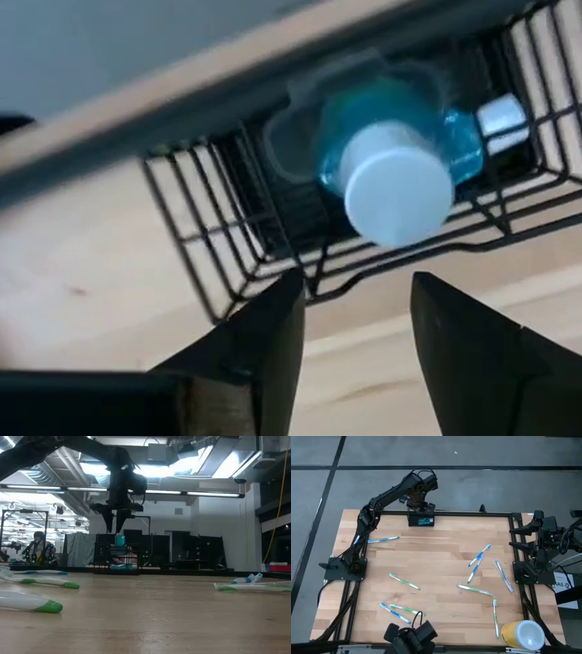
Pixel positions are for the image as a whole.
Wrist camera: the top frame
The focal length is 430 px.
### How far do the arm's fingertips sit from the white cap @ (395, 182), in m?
0.035 meters

